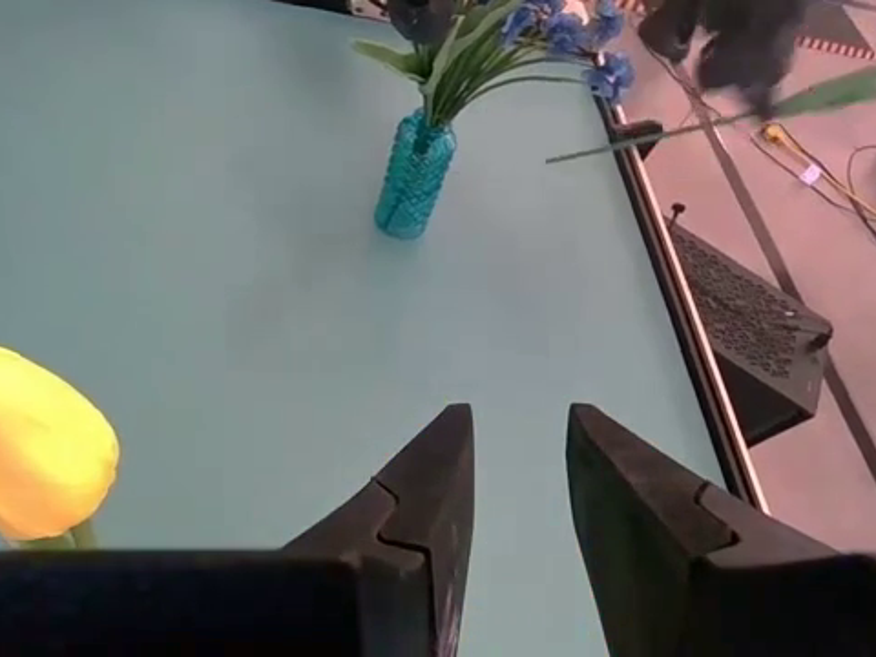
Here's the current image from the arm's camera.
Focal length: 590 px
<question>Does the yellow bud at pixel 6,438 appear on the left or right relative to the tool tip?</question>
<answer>left</answer>
